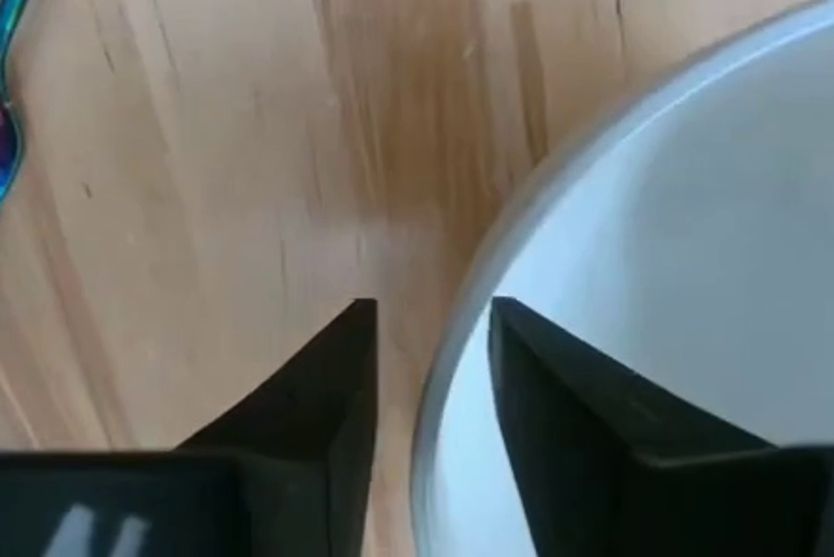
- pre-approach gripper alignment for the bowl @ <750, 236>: Right: 7.0 cm, up: 0.5 cm.
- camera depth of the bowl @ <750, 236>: 13.5 cm.
